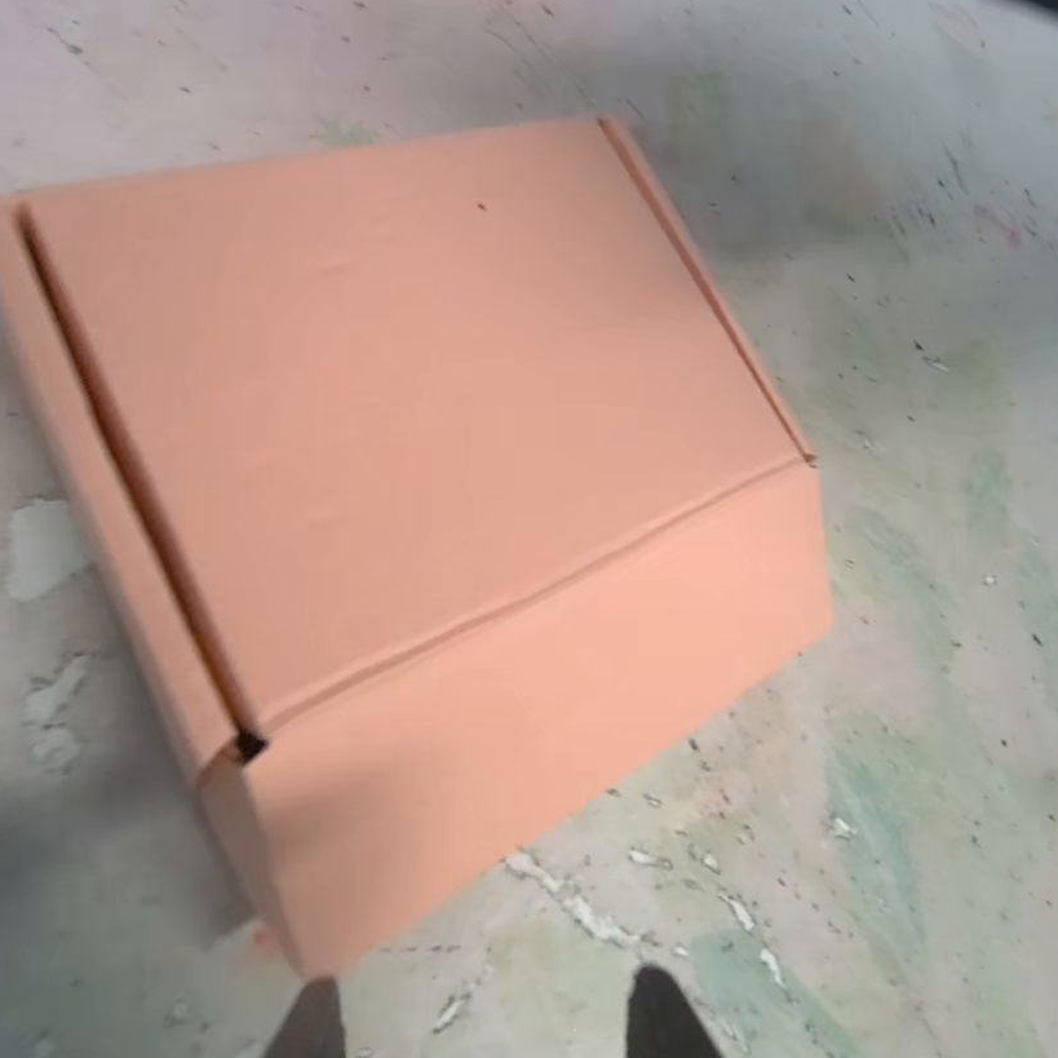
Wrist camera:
the box at [441, 461] camera distance	16.6 cm
the slanting lid at [424, 381] grasp width	9.7 cm
real distance the slanting lid at [424, 381] to the box at [441, 461]	1.7 cm
